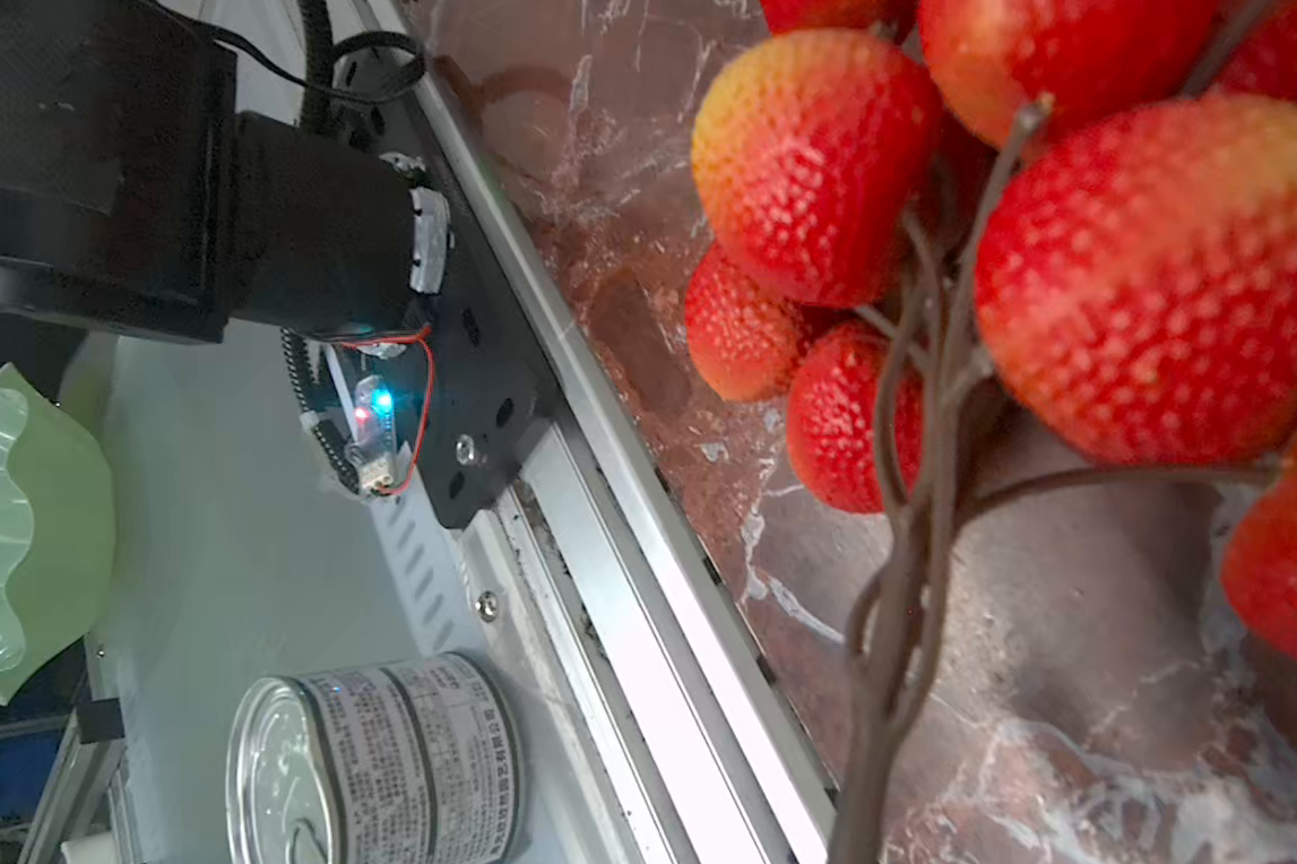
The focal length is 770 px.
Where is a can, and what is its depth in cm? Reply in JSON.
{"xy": [364, 795], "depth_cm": 21.2}
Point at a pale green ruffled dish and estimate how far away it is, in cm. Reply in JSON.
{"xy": [36, 535], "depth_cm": 51.3}
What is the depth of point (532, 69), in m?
0.262
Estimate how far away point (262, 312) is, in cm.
24.4
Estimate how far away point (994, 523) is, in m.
0.158
